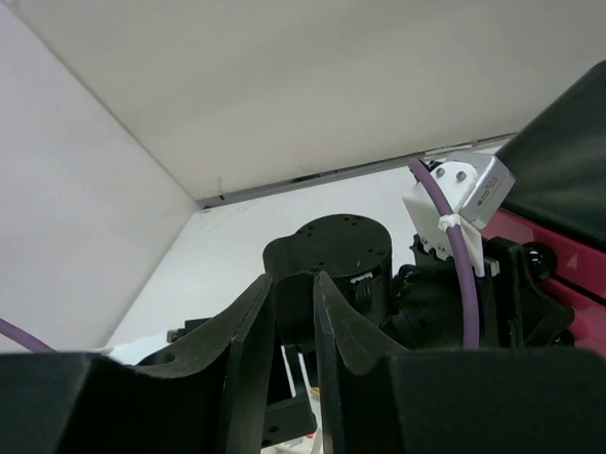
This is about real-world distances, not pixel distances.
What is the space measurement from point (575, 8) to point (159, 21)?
25.15 inches

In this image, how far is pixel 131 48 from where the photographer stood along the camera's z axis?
2.512ft

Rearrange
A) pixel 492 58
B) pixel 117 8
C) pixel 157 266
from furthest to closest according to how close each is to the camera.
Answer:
pixel 157 266 → pixel 117 8 → pixel 492 58

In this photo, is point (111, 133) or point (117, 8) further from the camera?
point (111, 133)

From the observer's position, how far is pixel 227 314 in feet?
0.34

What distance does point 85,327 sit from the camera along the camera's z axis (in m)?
0.80

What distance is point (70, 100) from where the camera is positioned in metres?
0.83

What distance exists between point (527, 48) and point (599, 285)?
0.43 meters

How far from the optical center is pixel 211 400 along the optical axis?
7.0 centimetres

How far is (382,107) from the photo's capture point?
2.301 feet

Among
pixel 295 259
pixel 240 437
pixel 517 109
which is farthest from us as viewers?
pixel 517 109

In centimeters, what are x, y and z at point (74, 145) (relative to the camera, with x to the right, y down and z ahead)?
(-46.7, -16.8, 82.9)

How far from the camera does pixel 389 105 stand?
696 millimetres

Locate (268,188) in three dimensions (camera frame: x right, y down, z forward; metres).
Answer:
(-0.080, -0.089, 0.934)

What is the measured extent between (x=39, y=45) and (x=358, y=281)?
90.1 cm

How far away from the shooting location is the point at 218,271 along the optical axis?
79.3 centimetres

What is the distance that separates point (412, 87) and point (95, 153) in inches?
25.89

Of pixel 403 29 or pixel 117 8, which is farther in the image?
pixel 117 8

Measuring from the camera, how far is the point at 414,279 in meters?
0.26

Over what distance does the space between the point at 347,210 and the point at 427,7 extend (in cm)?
33.4

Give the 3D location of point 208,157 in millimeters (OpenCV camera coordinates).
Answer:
(-214, -158, 925)
